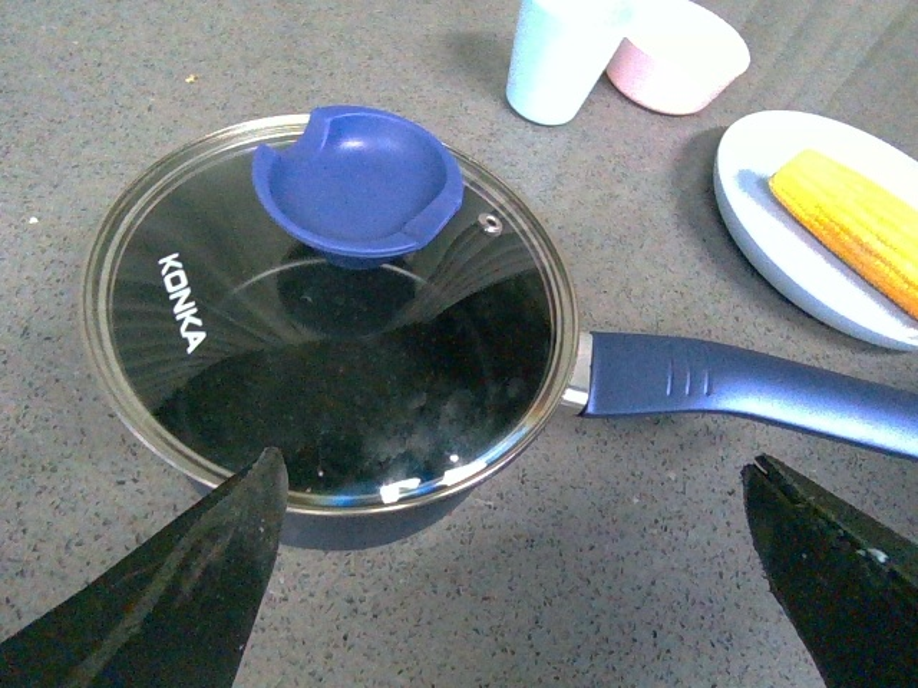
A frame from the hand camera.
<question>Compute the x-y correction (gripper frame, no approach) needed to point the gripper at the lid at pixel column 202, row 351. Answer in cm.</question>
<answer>The sideways and vertical offset from the gripper's axis to the lid at pixel column 202, row 351 is 9.1 cm to the left and 2.2 cm down.</answer>
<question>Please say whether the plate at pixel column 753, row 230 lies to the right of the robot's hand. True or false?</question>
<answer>True</answer>
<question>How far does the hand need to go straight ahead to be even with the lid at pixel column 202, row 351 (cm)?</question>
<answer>8.2 cm along the approach axis.</answer>
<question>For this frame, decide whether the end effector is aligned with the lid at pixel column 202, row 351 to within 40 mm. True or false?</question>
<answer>False</answer>
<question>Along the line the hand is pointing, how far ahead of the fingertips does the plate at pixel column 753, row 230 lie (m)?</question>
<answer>0.308 m in the pointing direction.</answer>
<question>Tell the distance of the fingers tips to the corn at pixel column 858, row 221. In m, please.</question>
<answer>It's 0.386 m.</answer>
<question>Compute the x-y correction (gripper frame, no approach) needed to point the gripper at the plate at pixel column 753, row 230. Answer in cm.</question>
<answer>To center the plate at pixel column 753, row 230 on the tool axis, the gripper moves 19.8 cm to the right and 5.5 cm down.</answer>
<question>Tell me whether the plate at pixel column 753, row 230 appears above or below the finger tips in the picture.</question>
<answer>The plate at pixel column 753, row 230 appears above the finger tips in the picture.</answer>
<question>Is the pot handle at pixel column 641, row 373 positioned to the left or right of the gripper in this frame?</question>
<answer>It's right for the pot handle at pixel column 641, row 373.</answer>
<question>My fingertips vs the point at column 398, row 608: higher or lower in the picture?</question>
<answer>The fingertips are higher in the picture.</answer>
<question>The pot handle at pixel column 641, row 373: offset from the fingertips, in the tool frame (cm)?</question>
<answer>Move 6.2 cm to the right, 4.8 cm down and 11.0 cm forward.</answer>
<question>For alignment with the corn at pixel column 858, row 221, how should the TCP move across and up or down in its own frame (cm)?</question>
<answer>Aligning the claw with the corn at pixel column 858, row 221 in gripper coordinates takes 25.4 cm to the right and 4.2 cm down.</answer>
